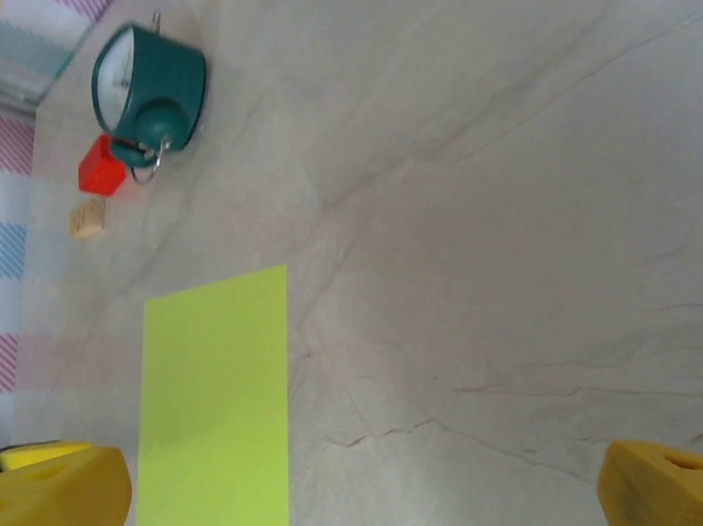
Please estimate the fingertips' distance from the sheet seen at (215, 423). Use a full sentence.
From the fingertips, the distance to the sheet comes to 0.243 m.
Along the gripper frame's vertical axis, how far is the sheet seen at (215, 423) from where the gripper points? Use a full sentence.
The TCP, moving up or down in the end effector's frame to center on the sheet seen at (215, 423), needs to go 0.143 m down.
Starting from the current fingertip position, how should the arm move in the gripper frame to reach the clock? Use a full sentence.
Relative to the gripper's fingertips, the clock is positioned 0.148 m left, 0.057 m up and 0.293 m forward.
